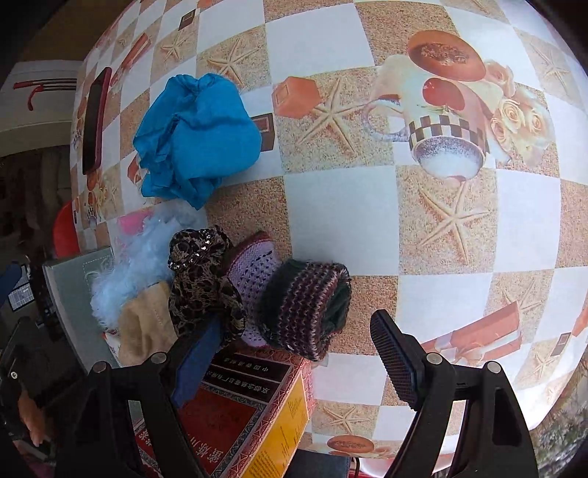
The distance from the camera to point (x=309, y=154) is 12.3 centimetres.
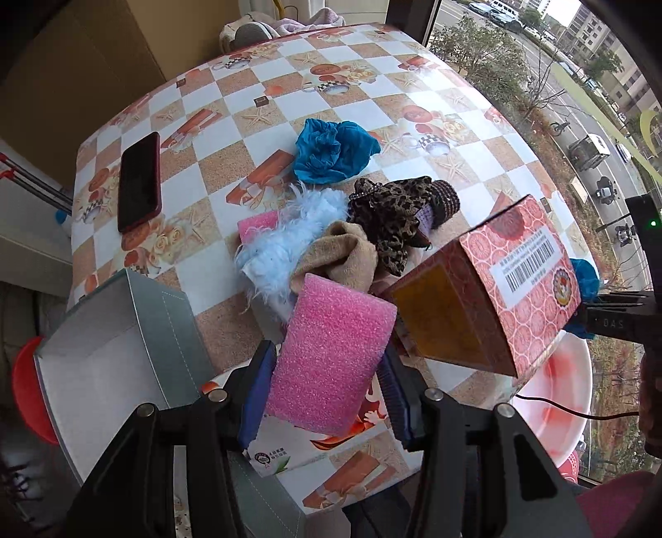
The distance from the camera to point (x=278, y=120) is 29.1 centimetres.
